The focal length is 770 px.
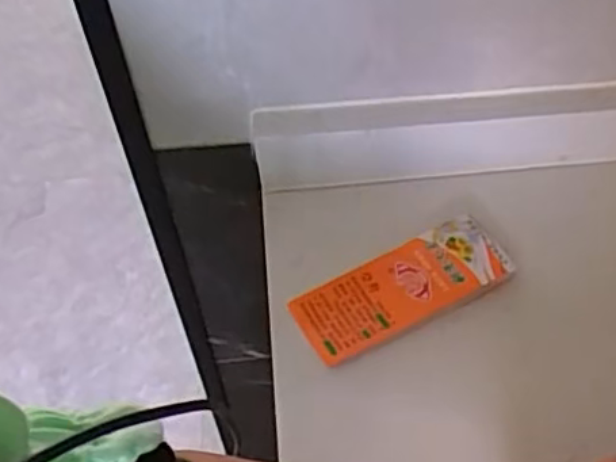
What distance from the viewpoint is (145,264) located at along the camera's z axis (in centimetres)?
164.1

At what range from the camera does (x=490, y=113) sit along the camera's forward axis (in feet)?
1.858

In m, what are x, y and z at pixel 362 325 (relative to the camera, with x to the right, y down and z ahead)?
(0.036, 0.063, 0.502)

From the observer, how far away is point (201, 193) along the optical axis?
25.57 inches

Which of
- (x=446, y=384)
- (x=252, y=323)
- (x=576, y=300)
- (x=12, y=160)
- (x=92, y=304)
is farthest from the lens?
(x=12, y=160)

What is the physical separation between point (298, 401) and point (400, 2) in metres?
0.277

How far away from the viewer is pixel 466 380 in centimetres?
47.6

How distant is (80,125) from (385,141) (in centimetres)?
155.9

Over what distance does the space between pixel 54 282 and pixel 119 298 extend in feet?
0.484

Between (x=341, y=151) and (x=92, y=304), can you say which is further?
(x=92, y=304)

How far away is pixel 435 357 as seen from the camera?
483 millimetres

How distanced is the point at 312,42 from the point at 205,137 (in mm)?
111

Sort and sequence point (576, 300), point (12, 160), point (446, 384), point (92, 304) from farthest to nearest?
point (12, 160), point (92, 304), point (576, 300), point (446, 384)

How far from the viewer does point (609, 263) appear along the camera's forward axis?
0.555m

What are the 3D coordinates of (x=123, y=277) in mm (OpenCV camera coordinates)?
(-374, 99, 1642)

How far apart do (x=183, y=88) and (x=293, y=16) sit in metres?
0.096

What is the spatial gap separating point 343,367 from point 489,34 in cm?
26.2

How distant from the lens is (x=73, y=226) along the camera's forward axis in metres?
1.729

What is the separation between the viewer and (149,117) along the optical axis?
587 millimetres

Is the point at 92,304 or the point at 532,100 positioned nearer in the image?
the point at 532,100

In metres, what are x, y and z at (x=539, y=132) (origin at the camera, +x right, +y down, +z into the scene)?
(0.176, -0.075, 0.573)

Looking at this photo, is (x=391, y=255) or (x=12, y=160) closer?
(x=391, y=255)

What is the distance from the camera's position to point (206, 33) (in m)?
0.528
